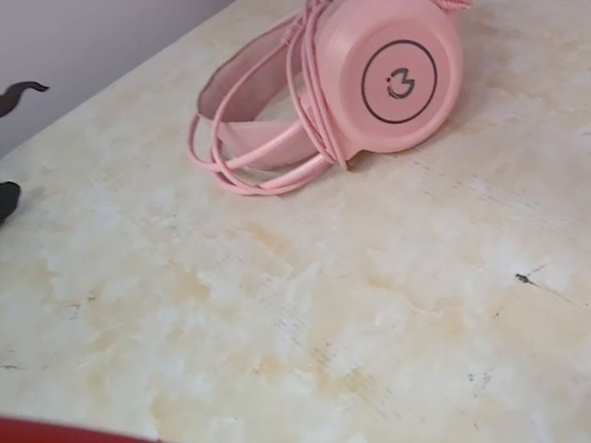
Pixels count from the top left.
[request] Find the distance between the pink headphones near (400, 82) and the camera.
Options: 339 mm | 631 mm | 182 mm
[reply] 339 mm
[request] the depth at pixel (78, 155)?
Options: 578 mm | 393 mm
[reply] 578 mm
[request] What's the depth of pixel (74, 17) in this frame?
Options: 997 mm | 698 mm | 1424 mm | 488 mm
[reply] 698 mm
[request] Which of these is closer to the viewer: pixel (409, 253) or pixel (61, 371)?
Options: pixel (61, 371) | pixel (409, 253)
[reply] pixel (409, 253)
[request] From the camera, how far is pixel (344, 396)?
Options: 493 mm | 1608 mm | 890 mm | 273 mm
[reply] 273 mm
